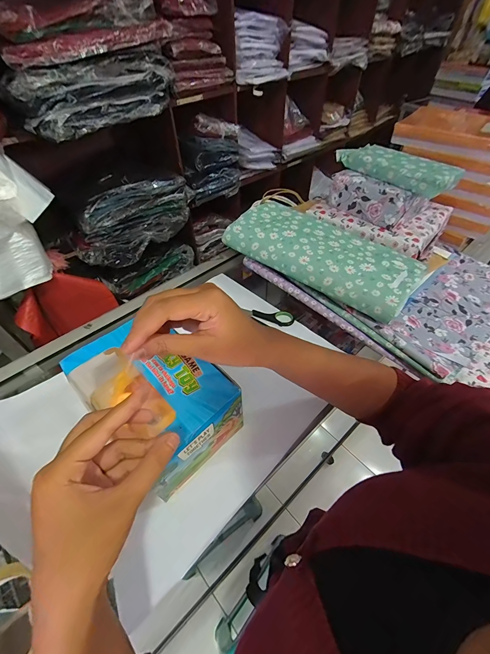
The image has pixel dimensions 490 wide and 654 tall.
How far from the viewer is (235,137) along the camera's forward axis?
3.322 feet

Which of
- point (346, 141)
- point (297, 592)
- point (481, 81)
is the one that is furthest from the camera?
point (346, 141)

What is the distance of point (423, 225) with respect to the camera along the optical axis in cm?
50.9

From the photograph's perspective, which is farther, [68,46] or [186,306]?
[68,46]

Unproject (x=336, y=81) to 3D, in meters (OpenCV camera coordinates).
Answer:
(0.377, -1.007, 1.169)

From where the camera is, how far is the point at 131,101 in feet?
2.400

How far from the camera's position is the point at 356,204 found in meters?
0.517

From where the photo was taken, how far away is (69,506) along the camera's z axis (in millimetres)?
167

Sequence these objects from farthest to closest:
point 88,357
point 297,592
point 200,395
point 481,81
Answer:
point 481,81, point 88,357, point 200,395, point 297,592

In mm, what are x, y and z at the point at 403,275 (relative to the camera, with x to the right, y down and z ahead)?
(236, -77, 424)

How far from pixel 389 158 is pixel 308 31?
846mm

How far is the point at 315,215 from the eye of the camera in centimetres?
55.7

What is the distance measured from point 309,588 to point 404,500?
0.091 meters

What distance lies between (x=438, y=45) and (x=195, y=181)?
4.741 feet

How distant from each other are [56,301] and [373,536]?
3.261ft

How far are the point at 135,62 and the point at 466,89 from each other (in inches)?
50.28

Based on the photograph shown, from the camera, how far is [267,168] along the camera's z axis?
1224mm

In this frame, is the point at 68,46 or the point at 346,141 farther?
the point at 346,141

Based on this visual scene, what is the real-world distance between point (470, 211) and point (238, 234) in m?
0.458

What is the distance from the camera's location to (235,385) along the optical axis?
30.8 cm

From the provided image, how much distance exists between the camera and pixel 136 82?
705mm

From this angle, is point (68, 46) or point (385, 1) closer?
point (68, 46)

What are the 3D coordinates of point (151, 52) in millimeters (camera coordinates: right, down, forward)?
(-226, -661, 686)
